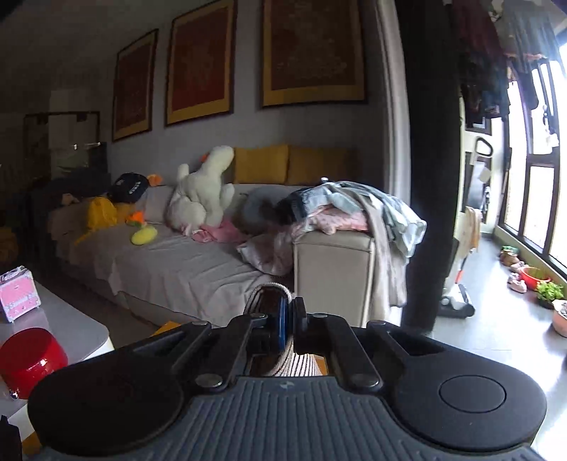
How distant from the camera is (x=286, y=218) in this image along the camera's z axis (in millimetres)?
925

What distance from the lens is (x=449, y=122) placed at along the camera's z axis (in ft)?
3.095

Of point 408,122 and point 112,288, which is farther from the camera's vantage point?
point 112,288

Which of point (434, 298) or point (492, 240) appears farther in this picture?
point (492, 240)

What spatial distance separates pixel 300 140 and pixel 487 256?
2.383m

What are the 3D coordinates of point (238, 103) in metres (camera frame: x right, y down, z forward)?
(-0.333, -0.950, 1.645)

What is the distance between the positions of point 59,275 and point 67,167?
111.4 cm

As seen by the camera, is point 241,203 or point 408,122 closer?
point 408,122

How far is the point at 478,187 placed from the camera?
2906mm

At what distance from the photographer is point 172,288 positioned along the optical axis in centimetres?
108.4

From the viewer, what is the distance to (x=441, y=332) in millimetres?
1267

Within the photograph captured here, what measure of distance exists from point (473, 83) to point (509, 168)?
6.596ft

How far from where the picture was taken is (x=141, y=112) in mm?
2000

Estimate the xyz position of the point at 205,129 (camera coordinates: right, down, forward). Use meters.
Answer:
(-0.605, -0.831, 1.795)

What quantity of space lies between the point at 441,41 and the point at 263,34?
46.39 inches

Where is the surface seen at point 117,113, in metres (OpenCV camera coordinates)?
(-1.779, -1.334, 2.136)

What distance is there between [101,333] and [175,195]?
3.877 ft

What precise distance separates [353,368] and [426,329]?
1494mm

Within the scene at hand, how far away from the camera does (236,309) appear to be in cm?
94.6

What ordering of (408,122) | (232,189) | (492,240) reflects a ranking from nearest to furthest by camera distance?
(408,122)
(232,189)
(492,240)

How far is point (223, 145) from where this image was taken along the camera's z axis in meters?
1.605

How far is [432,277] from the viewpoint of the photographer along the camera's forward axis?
3.834 ft

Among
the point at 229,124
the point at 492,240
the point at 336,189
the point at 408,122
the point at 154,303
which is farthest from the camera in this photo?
the point at 492,240
